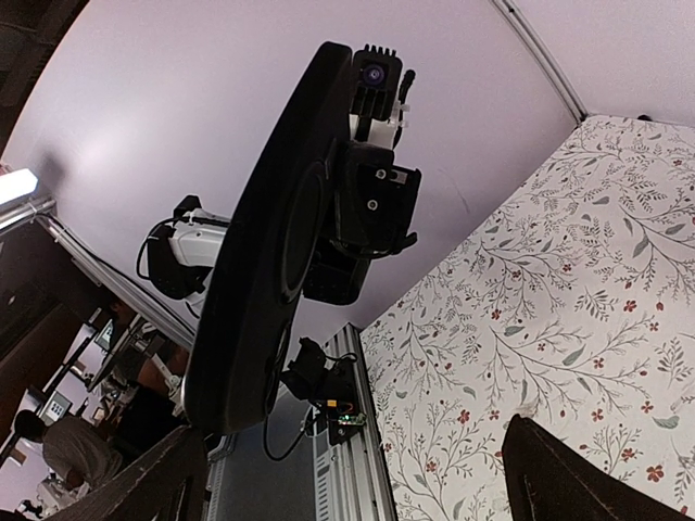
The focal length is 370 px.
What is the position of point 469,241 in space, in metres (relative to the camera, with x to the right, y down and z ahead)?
(0.237, -0.034, 0.705)

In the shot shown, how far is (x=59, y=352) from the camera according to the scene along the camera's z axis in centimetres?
339.5

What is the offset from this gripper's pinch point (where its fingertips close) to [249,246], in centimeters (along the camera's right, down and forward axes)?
(-2.9, -5.6, 0.8)

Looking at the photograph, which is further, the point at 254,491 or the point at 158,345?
the point at 158,345

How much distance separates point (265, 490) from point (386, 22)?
36.74 inches

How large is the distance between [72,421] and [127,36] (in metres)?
2.72

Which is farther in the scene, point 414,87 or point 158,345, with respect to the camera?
point 158,345

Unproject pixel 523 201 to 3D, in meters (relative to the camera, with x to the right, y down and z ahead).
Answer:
(0.332, -0.109, 0.646)

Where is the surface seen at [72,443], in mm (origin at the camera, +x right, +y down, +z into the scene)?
(-1902, 1268, 1823)

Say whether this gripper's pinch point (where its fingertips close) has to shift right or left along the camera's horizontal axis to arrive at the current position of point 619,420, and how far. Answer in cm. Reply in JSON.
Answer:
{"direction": "right", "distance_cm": 26.4}

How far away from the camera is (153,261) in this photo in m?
0.43

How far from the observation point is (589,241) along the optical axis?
1.498ft

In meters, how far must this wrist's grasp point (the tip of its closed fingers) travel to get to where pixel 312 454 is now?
0.59

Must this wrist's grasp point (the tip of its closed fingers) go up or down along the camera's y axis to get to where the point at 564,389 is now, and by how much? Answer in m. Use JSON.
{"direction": "down", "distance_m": 0.094}

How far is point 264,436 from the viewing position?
0.75 metres

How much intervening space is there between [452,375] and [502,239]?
268 mm

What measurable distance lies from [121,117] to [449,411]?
787 mm

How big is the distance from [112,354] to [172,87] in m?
0.73

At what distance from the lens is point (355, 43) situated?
62.1 centimetres

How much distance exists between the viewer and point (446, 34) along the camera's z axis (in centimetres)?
62.7

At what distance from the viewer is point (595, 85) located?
576 millimetres

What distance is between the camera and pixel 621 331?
33.4 cm

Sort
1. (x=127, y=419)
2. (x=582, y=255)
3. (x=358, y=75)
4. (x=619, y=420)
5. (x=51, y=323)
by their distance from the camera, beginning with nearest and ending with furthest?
(x=358, y=75) < (x=619, y=420) < (x=582, y=255) < (x=127, y=419) < (x=51, y=323)

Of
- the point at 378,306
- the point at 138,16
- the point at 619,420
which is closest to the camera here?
the point at 619,420

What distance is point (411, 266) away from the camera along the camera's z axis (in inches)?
31.81

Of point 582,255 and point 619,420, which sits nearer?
point 619,420

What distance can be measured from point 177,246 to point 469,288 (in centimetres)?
45.9
